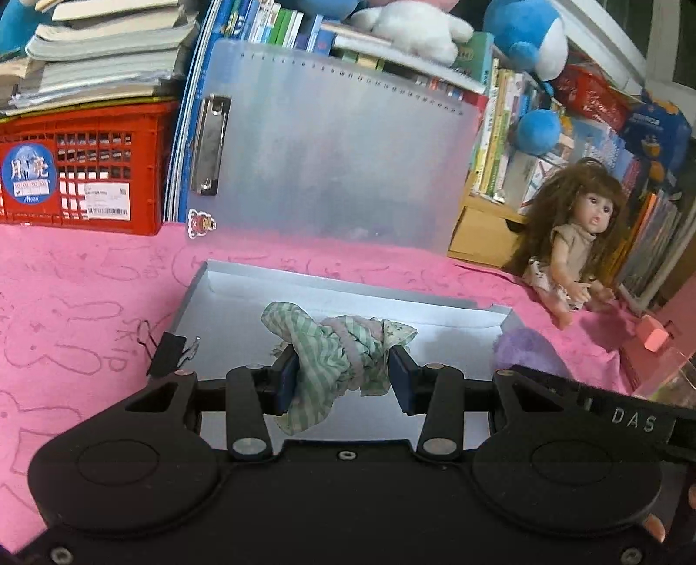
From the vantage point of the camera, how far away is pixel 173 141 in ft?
0.952

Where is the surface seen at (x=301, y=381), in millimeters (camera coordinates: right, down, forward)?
(-19, 44, 128)

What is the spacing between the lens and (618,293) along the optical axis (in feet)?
1.828

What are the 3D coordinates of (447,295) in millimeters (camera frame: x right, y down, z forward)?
(118, 25, 370)

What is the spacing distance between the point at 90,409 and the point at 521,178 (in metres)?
0.583

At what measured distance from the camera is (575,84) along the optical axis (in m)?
0.422

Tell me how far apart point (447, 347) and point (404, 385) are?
18.2 centimetres

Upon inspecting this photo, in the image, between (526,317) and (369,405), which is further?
(526,317)

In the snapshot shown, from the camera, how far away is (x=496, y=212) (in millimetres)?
443

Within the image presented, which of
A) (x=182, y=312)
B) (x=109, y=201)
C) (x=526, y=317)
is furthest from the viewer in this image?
(x=526, y=317)

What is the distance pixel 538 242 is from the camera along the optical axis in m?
0.441

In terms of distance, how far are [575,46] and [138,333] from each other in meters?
0.916

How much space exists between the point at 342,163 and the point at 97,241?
0.935 ft

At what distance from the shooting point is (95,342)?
179mm

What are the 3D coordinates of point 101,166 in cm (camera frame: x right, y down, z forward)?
(-26.0, -11.4, 25.6)

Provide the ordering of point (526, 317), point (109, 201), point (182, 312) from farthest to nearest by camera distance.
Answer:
point (526, 317)
point (109, 201)
point (182, 312)

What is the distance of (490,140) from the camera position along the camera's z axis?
1.465 feet

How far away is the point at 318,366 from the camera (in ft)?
0.428

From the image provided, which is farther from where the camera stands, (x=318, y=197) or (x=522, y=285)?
(x=522, y=285)

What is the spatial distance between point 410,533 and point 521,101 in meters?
0.561

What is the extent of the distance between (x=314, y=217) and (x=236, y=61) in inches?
7.62

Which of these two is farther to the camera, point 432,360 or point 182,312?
point 432,360

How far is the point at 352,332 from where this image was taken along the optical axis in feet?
0.470
